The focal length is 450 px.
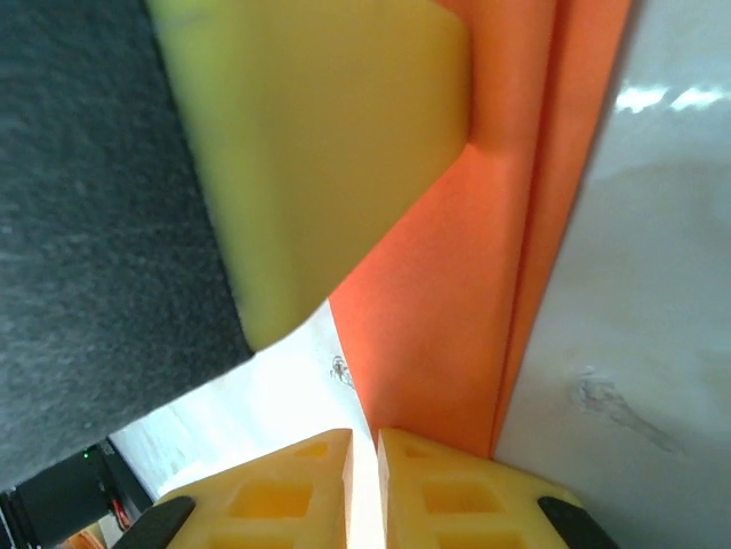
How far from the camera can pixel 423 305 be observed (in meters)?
0.073

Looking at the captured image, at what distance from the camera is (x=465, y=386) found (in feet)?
0.237

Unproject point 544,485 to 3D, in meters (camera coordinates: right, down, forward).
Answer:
(0.026, 0.030, 0.066)

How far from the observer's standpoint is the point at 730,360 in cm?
4.7

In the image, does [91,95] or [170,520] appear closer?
[91,95]

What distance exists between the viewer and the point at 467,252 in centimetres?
6.3

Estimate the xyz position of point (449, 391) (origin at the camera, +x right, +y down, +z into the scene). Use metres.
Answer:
(0.014, 0.019, 0.075)

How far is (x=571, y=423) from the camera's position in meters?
0.062

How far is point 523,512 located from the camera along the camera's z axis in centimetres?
5.9

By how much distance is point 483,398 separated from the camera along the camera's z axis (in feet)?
0.232

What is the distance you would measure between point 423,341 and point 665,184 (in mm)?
41

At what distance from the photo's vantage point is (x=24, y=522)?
33.8 centimetres

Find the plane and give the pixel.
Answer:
(457,310)

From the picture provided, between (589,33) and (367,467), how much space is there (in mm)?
92

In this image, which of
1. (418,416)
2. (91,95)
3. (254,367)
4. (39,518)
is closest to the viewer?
(91,95)

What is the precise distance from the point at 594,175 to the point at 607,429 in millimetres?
33

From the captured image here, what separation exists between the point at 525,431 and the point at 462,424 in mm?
11

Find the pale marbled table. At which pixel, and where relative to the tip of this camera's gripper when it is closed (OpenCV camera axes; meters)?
(651, 344), offset (0.033, -0.028, -0.041)
